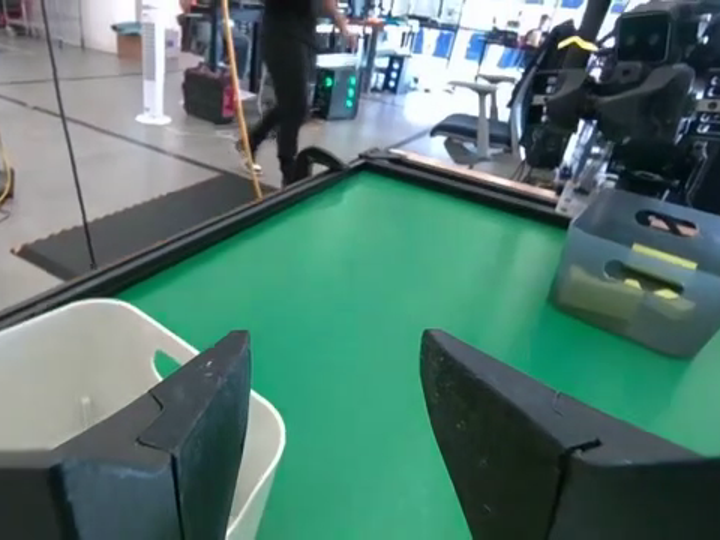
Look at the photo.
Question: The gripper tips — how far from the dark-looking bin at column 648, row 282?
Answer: Around 42 cm, I'd say.

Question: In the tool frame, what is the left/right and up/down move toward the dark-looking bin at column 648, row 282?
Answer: Move 29 cm to the right and 9 cm down.

